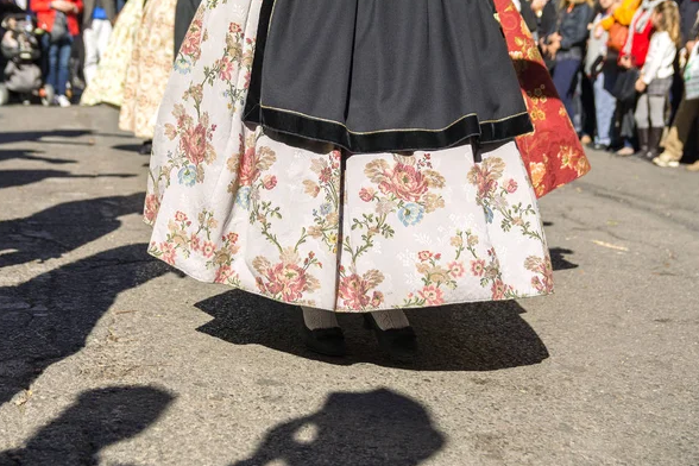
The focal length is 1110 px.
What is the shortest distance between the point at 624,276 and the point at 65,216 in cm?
283

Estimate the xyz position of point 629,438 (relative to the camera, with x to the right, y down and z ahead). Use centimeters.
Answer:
(71, 52, 282)

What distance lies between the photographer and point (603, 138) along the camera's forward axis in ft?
39.3

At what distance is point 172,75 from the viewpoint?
3547mm

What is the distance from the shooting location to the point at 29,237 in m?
5.15

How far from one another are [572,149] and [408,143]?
128 cm

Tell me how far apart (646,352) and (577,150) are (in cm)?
93

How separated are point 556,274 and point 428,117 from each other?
2005mm

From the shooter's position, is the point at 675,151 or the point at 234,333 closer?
the point at 234,333

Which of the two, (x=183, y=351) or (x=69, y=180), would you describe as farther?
(x=69, y=180)

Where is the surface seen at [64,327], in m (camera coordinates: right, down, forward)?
(-0.92, 0.30, 3.59)

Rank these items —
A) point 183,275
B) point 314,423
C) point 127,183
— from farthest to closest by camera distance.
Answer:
point 127,183 > point 183,275 > point 314,423

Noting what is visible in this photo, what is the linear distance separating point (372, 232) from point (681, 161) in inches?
338

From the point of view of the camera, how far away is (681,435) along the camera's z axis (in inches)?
112

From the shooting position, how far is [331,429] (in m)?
2.77

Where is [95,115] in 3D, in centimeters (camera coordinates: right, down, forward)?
(-311, -143, 1361)

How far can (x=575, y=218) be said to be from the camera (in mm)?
6698

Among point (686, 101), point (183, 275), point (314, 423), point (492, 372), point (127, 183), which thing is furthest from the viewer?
point (686, 101)

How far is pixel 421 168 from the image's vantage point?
3.17m

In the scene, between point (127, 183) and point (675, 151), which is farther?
point (675, 151)

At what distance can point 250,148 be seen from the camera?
10.8ft

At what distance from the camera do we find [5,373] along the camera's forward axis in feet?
10.0

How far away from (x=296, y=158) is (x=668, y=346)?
4.86ft
